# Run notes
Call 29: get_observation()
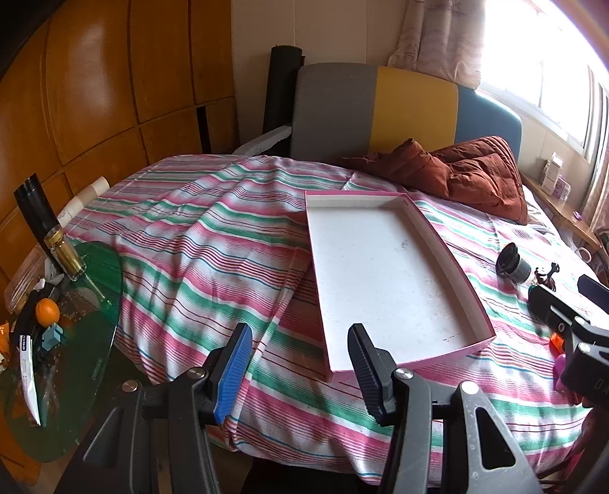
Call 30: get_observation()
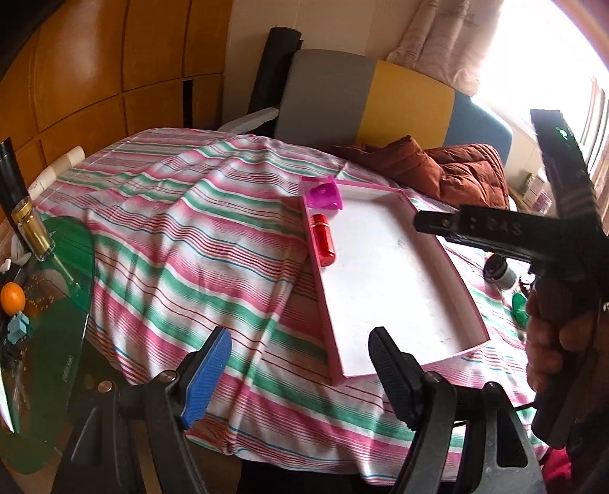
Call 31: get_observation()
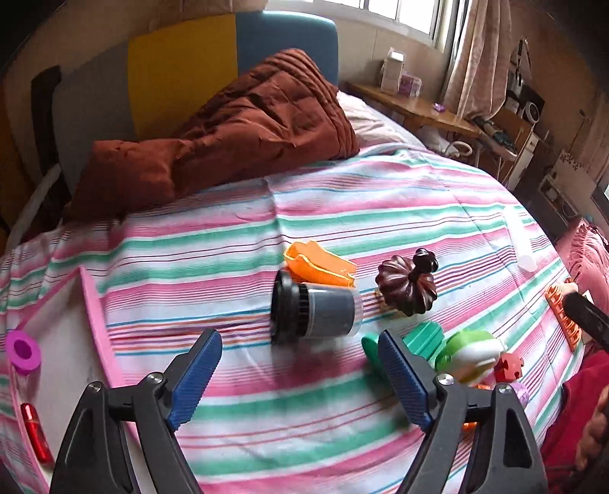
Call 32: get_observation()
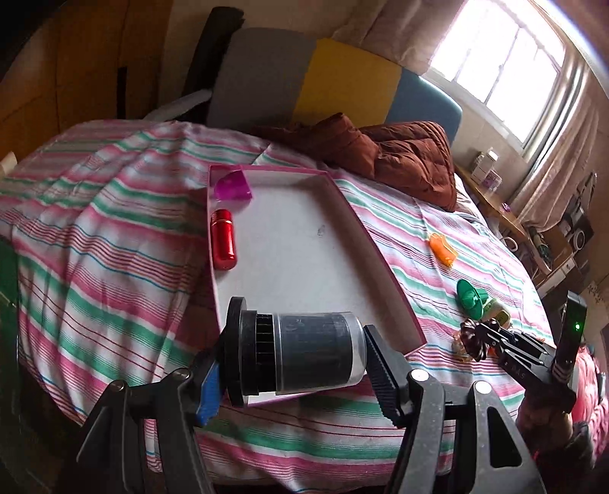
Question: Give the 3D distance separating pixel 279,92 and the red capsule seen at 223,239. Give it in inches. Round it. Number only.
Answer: 35

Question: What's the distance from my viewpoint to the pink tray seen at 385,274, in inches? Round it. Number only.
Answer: 10

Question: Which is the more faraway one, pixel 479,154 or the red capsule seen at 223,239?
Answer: pixel 479,154

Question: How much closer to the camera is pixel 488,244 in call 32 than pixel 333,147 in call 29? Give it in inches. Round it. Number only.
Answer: 18

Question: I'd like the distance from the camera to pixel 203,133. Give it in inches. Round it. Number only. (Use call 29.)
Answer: 42

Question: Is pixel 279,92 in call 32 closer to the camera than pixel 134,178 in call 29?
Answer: no

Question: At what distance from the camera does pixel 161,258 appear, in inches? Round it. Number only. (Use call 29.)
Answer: 12

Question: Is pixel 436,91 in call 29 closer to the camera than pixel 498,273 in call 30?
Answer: no

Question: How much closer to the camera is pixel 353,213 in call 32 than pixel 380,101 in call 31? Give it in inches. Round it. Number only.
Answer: 17

